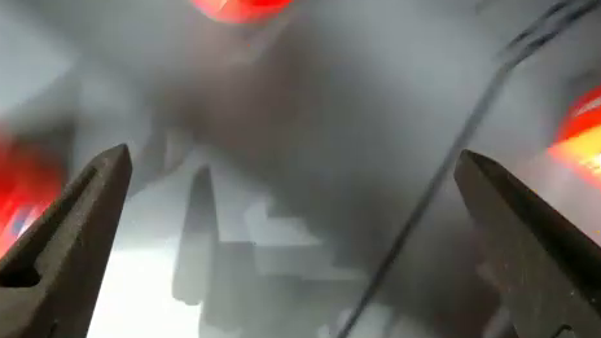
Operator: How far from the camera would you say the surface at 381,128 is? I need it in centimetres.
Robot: I'd say 25.1 centimetres.
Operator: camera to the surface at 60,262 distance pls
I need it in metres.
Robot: Somewhere near 0.075 metres.
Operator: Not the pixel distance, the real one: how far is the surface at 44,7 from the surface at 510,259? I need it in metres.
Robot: Roughly 0.265 metres.
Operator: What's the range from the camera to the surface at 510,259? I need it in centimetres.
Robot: Close to 9.9 centimetres.
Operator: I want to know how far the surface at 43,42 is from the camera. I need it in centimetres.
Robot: About 22.8 centimetres from the camera.
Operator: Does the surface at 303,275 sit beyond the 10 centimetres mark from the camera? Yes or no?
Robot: yes
